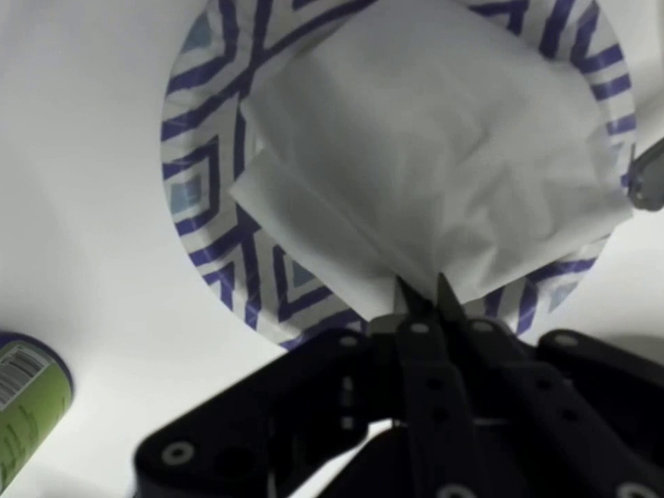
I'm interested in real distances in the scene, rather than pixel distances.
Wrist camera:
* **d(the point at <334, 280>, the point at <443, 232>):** 4 cm.
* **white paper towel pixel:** <435, 124>
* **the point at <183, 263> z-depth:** 22 cm.
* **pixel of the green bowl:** Not in this picture.
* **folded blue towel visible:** No.
